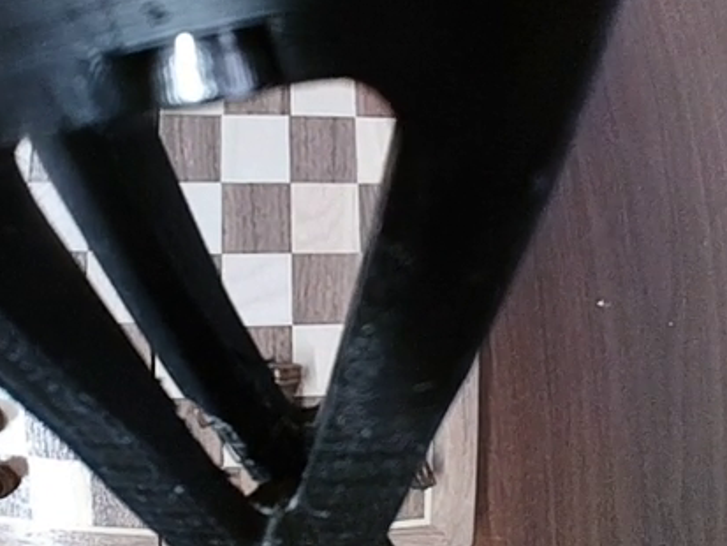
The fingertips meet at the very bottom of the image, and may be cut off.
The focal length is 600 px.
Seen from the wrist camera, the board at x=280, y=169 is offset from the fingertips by 0.5 cm to the left.
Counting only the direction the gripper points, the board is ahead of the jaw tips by 18.3 cm.
